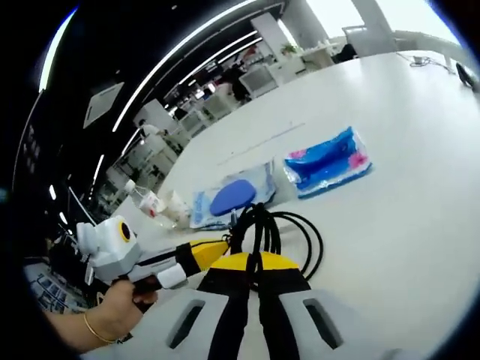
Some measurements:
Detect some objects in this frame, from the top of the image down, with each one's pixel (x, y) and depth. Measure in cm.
1. green potted plant: [287, 49], 230.3 cm
2. light blue plastic packet: [318, 169], 23.8 cm
3. light blue plastic packet: [260, 176], 31.2 cm
4. clear plastic bottle: [144, 199], 33.4 cm

